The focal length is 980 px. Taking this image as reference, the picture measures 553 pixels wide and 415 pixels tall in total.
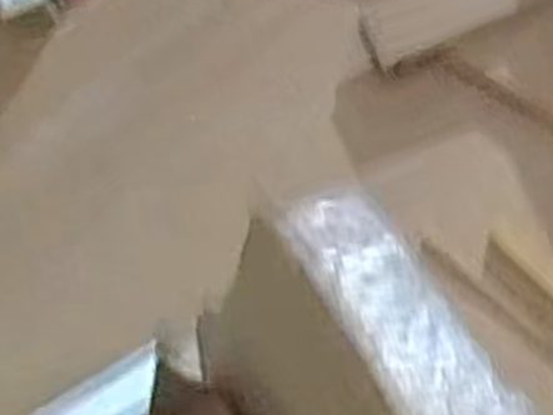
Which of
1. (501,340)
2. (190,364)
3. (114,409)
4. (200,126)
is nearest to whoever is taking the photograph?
(114,409)

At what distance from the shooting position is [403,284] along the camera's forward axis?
45.2 cm

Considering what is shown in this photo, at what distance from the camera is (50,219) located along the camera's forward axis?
28.81 inches

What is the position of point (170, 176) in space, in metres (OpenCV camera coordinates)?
(-0.073, -0.022, 0.692)

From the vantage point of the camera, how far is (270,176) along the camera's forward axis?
668mm

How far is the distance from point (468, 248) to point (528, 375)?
0.087 meters

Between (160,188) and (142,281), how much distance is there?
0.069 metres

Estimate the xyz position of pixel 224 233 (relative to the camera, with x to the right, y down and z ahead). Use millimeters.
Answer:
(-35, 17, 685)

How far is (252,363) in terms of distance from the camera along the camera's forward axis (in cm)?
52.2

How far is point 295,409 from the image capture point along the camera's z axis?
518 mm

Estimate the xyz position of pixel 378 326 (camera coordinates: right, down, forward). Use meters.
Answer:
(0.045, 0.052, 0.435)

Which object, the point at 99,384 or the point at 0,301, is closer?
the point at 99,384

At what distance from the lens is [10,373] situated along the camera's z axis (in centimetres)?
73.6

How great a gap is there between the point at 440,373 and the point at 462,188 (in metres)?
0.233

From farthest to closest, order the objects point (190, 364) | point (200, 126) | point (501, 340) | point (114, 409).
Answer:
point (200, 126)
point (501, 340)
point (190, 364)
point (114, 409)

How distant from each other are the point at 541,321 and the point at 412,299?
18.0 centimetres

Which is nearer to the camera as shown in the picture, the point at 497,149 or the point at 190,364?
the point at 190,364

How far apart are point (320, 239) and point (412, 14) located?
0.944 ft

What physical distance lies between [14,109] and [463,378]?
1.440 feet

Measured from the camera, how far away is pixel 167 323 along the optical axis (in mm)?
703

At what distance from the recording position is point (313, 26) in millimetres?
704

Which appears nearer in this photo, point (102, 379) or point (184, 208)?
point (102, 379)

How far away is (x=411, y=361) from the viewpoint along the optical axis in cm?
42.7
